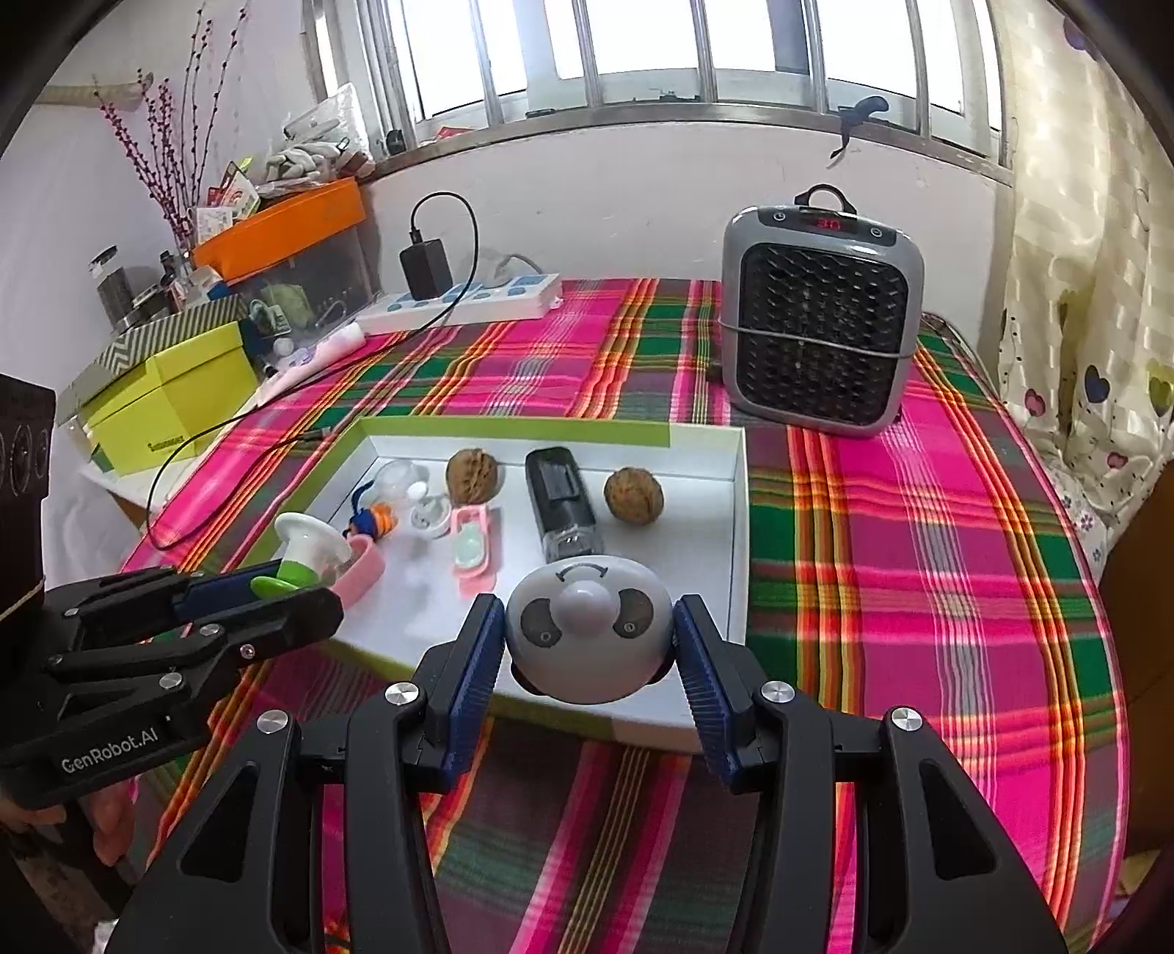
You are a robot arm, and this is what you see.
> Judging by depth from the camera, is the black adapter farther or closer than the grey panda-faced gadget?
Farther.
> If the grey panda-faced gadget at pixel 588,634 had to go to where the grey heater at pixel 821,289 is, what would the move be in the camera's left/right, up/down and forward/back directions?
0.122 meters right / 0.140 meters up / 0.086 meters forward.
> Based on the photo, is the grey panda-faced gadget narrow enough to grip with fingers that open to 0.02 meters? Return a boolean.
False
> For a robot that picked up the black adapter, which way would it carry it to reach the grey heater, left or right in the frame?
Right.
> Assuming the grey panda-faced gadget stays put, should the black adapter be carried down or up in the picture to reach it?
Down.
